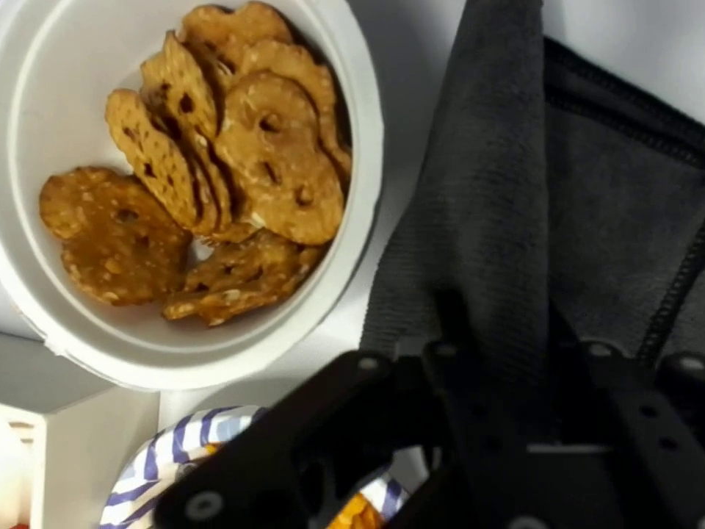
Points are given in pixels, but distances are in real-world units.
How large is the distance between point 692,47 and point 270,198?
0.154 metres

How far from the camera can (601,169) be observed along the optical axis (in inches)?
7.20

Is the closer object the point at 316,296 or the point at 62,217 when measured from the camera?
the point at 316,296

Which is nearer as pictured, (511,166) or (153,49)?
(511,166)

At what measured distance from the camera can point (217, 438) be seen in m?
0.206

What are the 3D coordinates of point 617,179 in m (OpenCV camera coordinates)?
(0.092, -0.030, 0.182)

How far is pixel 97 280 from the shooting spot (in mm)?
198

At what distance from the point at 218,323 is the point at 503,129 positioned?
0.393 ft

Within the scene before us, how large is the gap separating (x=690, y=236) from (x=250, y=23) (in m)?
0.168

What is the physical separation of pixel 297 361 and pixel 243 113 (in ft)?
0.344

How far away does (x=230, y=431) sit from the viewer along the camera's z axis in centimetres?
20.3

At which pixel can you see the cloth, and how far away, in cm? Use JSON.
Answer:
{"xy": [628, 220], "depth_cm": 18.2}

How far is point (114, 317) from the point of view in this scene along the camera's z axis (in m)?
0.200

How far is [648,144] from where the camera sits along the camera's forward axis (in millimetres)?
177

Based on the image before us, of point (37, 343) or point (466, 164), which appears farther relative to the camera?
point (37, 343)

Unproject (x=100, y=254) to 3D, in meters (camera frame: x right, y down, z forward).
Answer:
(-0.093, -0.004, 0.207)

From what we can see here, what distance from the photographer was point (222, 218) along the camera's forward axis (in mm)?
211

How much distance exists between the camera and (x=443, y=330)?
143 millimetres
